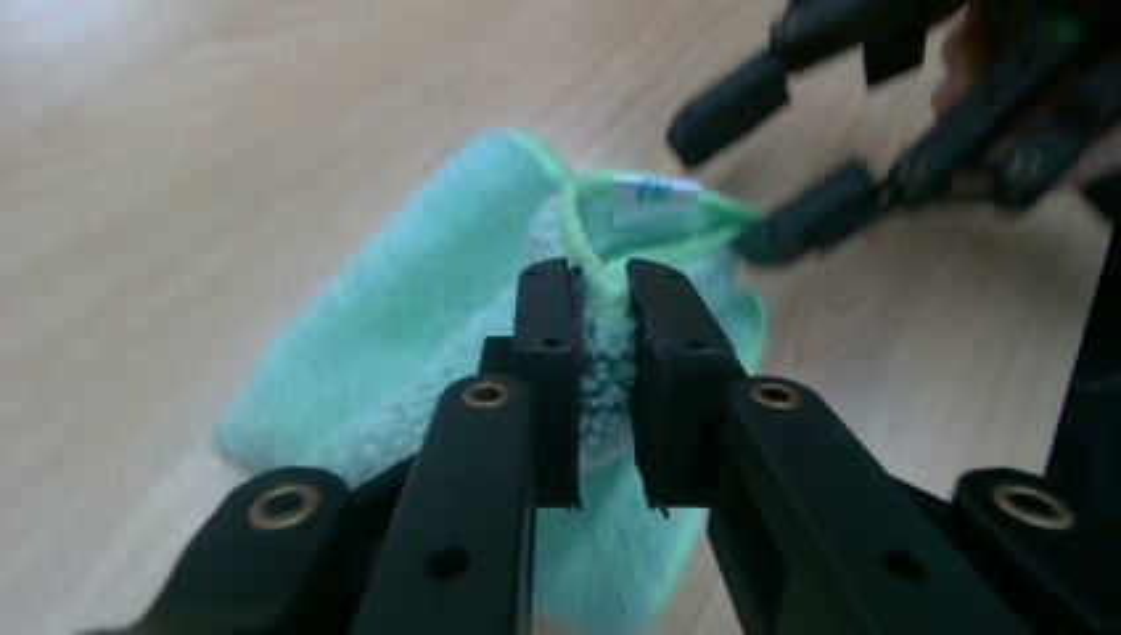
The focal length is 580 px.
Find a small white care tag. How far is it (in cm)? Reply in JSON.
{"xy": [651, 197], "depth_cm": 14.9}
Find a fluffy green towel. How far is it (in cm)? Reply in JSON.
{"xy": [352, 377], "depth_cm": 16.2}
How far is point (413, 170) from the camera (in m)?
0.199
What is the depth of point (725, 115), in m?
0.183
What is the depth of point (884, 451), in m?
0.201
